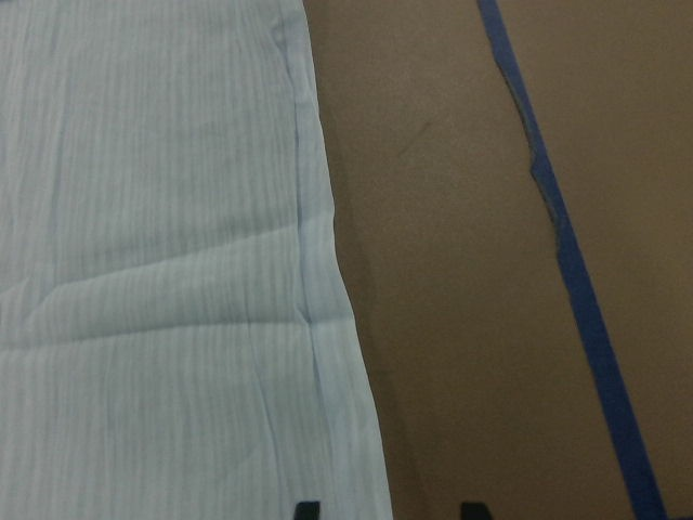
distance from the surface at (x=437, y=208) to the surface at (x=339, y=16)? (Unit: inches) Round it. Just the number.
5

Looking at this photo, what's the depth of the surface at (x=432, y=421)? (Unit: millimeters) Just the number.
180

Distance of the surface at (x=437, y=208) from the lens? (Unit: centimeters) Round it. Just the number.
21

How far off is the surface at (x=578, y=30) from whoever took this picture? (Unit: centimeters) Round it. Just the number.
24

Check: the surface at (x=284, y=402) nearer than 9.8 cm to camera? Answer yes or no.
no

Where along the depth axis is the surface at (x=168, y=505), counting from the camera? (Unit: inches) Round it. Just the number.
7

